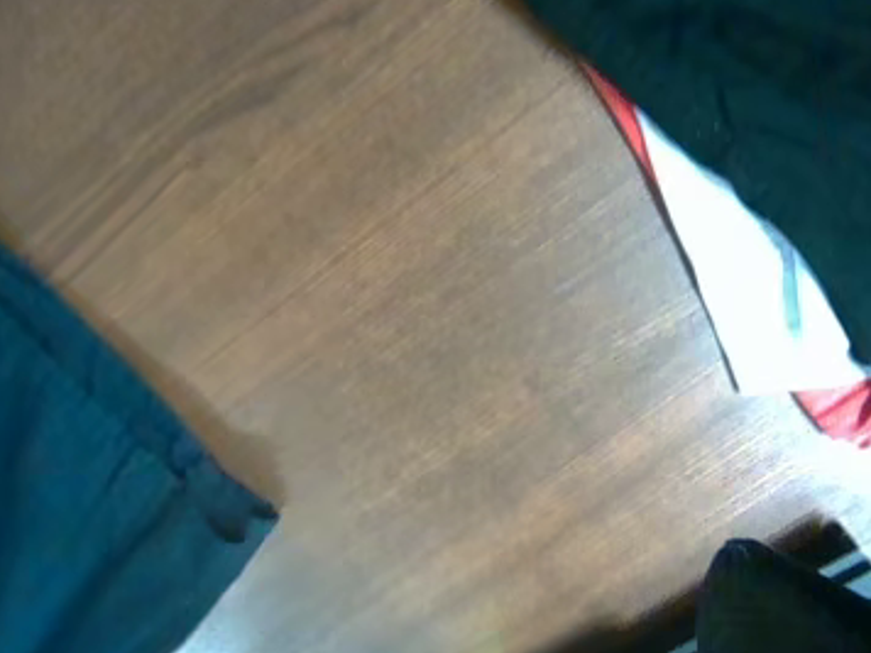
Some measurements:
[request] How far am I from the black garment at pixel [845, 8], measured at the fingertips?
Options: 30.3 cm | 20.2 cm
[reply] 30.3 cm
